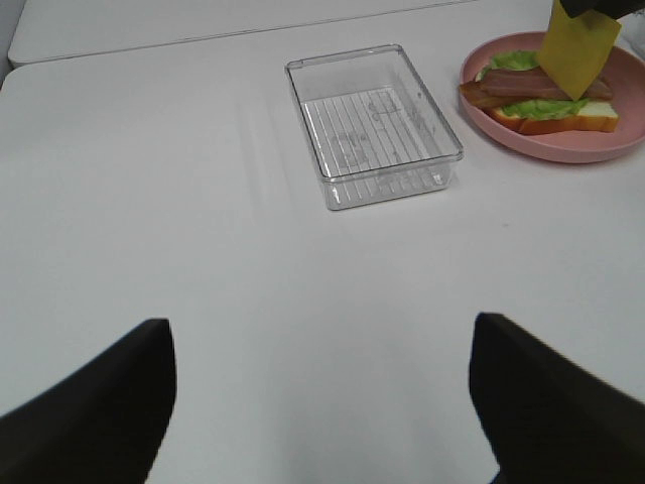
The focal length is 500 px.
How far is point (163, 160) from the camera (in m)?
0.523
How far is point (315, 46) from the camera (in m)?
0.657
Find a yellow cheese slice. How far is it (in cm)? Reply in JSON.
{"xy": [574, 50], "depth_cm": 49.1}
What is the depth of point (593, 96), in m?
0.525
